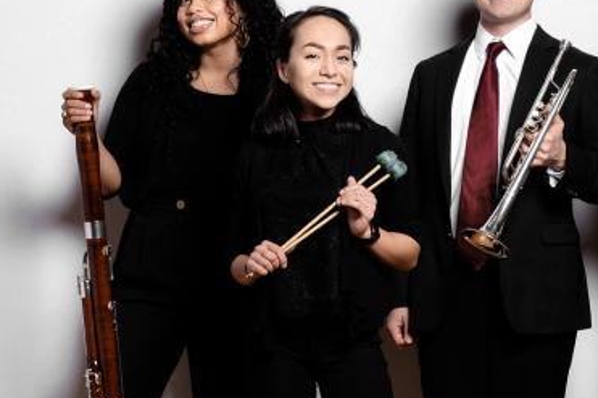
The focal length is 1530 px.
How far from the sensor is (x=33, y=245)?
12.8ft

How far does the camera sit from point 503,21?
3499 mm

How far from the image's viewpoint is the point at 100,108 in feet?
12.6

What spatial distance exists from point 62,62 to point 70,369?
2.54 feet

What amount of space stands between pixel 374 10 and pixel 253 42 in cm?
41

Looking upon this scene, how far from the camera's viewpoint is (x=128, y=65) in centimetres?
387

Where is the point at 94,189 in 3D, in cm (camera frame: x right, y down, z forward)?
(-45, -2, 339)

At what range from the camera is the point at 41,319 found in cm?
391

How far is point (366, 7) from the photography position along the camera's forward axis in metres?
3.83

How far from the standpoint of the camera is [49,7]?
389cm

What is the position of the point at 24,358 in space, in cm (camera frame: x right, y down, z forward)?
(-69, 40, 391)

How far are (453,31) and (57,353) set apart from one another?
1.29 m

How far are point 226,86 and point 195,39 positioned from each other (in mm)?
130

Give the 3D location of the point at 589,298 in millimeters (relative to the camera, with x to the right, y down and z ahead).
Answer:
(708, 243, 3708)

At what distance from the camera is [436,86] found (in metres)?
3.58

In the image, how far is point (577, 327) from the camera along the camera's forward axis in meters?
3.46

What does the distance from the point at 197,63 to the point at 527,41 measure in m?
0.76

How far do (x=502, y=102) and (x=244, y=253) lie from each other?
2.33 ft
